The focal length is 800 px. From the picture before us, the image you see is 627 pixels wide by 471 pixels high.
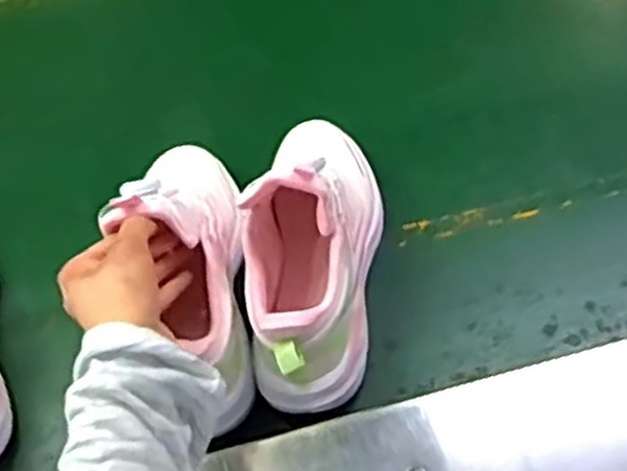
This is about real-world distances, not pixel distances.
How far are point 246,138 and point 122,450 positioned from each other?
0.43 m

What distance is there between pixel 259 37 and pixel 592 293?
0.48 metres

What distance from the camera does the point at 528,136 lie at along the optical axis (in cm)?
76.2

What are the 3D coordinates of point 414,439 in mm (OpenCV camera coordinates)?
(73, 143, 578)

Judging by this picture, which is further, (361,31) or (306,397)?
(361,31)

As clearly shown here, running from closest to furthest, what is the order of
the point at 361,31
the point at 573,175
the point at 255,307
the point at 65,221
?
the point at 255,307
the point at 573,175
the point at 65,221
the point at 361,31

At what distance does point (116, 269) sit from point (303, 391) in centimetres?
16.3

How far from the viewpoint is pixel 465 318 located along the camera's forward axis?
66.1cm

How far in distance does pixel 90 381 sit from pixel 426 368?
0.859 ft

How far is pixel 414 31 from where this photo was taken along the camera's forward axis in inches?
35.06

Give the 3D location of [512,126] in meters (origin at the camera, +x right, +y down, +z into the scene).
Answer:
(0.200, -0.108, 0.776)

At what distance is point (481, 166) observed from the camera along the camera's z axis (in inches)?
29.58

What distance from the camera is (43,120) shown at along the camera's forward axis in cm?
90.6

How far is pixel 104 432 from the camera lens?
476 millimetres

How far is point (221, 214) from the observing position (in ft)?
2.19

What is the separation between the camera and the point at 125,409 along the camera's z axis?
0.48m

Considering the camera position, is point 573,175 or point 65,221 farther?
point 65,221

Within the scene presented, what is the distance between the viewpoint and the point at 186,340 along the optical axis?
569 millimetres

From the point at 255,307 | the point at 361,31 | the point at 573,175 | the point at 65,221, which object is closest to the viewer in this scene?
the point at 255,307

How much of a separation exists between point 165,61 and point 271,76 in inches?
5.25

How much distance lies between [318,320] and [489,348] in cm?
15.9

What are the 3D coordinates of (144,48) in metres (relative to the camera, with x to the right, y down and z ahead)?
(-0.192, -0.218, 0.947)
